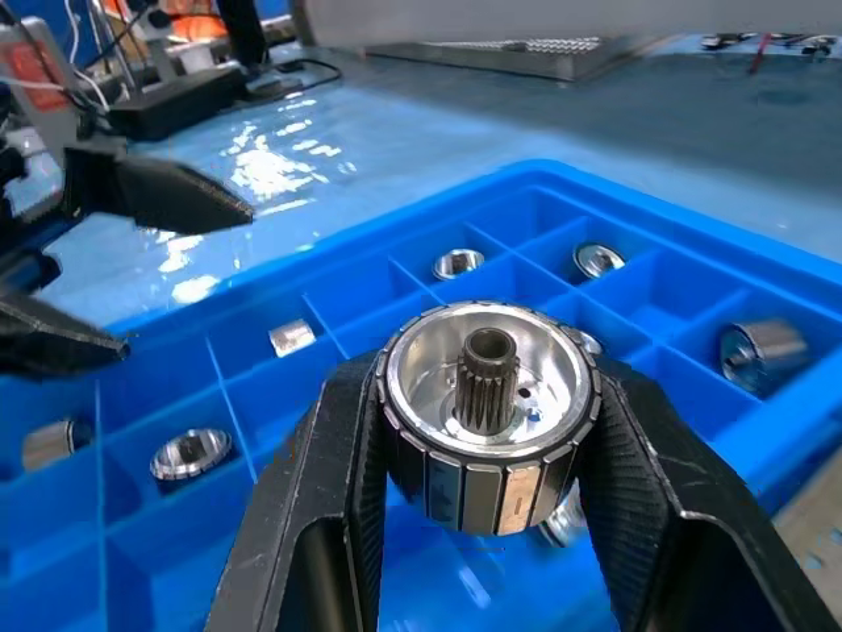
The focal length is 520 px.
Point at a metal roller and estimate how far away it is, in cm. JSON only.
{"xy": [483, 410], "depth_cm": 7.6}
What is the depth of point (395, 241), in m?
0.289
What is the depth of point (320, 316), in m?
0.278
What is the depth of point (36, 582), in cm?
17.4
